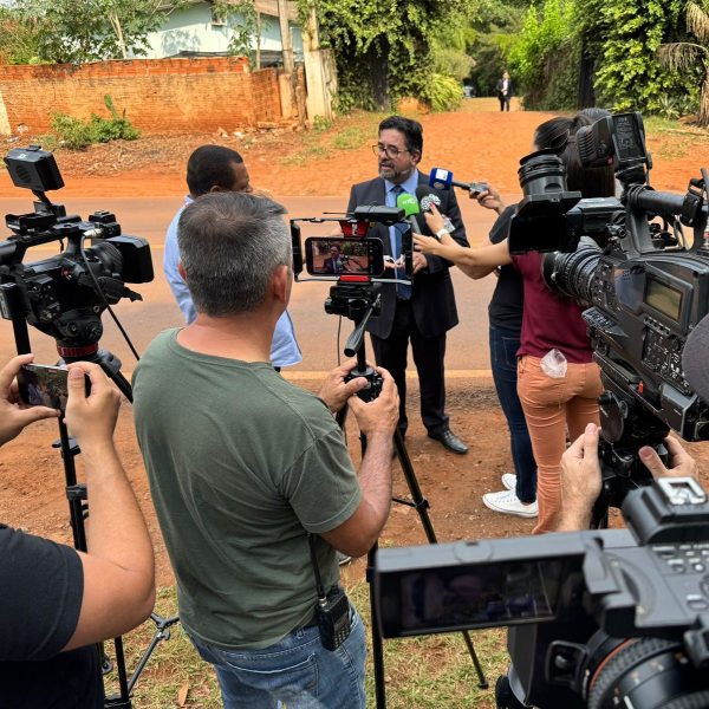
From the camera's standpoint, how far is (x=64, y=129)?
1562 centimetres

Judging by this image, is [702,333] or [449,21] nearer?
[702,333]

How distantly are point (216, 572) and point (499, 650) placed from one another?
1.51m

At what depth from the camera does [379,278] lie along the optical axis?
2.18m

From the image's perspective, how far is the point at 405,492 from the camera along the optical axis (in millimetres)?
3625

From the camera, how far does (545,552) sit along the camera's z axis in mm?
786

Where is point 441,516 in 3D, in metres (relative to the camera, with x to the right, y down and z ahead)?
(0.45, 0.85, 3.45)

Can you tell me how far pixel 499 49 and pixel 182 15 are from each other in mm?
14039

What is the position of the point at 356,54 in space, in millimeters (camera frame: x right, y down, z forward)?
(44, -7402, 16266)

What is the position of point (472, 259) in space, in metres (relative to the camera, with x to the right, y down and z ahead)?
(0.52, -0.42, 2.91)

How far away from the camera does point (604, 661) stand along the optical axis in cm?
82

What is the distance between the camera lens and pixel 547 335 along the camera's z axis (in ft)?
8.45

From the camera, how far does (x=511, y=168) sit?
42.0 feet

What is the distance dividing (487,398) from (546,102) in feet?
56.7

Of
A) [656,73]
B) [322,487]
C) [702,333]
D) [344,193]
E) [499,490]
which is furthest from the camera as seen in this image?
[656,73]

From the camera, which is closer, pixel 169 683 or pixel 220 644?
pixel 220 644

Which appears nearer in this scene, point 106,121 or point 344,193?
point 344,193

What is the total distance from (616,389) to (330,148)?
13.5 metres

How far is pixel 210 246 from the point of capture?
55.9 inches

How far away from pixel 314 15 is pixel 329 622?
15.9 m

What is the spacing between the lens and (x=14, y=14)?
1731 cm

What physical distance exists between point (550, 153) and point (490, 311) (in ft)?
3.95

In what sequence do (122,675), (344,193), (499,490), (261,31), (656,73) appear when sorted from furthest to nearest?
(261,31) → (656,73) → (344,193) → (499,490) → (122,675)
